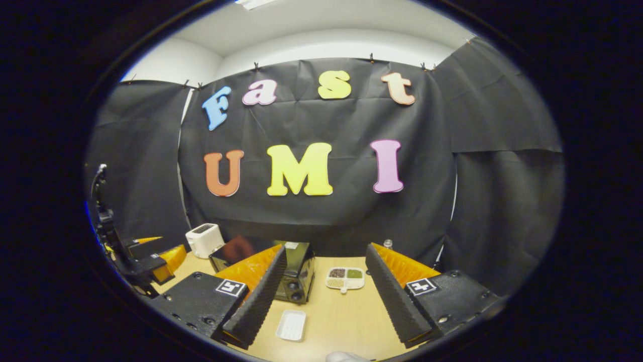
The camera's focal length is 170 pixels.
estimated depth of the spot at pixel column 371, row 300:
411 mm.
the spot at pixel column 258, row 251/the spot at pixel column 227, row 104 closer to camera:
The spot at pixel column 258, row 251.
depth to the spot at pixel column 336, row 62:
731 mm.
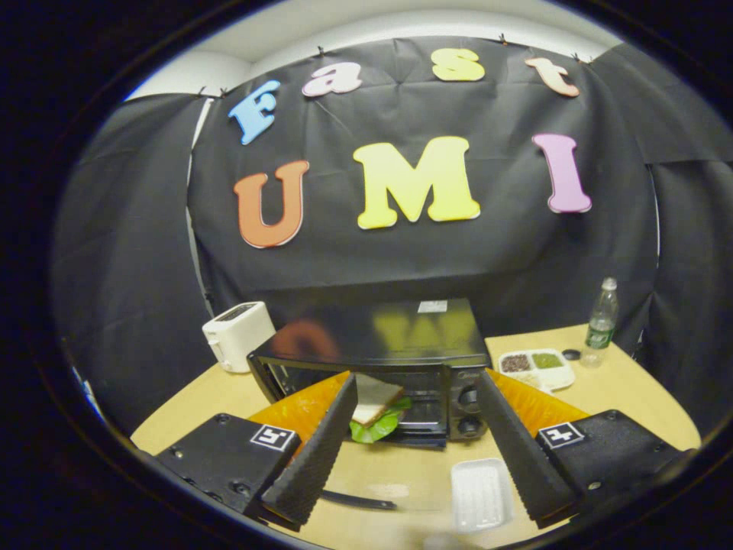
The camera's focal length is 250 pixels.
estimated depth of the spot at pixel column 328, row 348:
329 mm.
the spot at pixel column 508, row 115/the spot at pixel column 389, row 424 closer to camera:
The spot at pixel column 389, row 424.
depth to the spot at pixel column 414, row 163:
623 mm.
